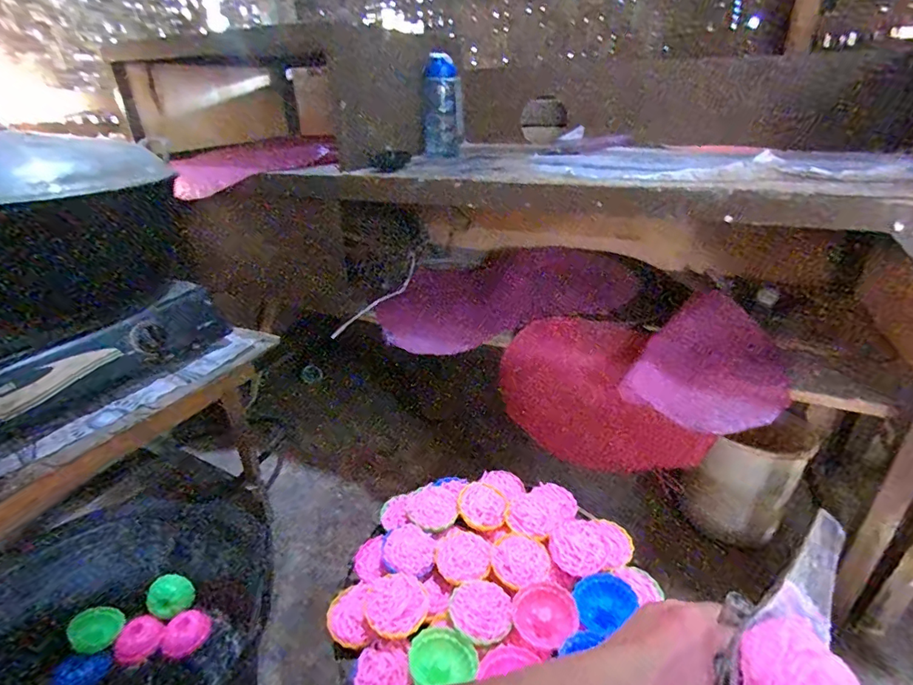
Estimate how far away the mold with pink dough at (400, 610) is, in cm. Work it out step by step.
Edges: (396, 573), (396, 640)
Physical span ≈ 6.7 cm
Apparent span = 640 − 573 = 67 px
Focal length ≈ 470 px
Depth = focal length × physical span ÷ apparent span = 470 × 6.7 ÷ 67 = 47.0 cm
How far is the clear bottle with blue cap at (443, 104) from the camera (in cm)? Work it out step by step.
Edges: (443, 52), (443, 156)
Physical span ≈ 22.3 cm
Apparent span = 156 − 52 = 104 px
Depth = focal length × physical span ÷ apparent span = 470 × 22.3 ÷ 104 = 100.8 cm
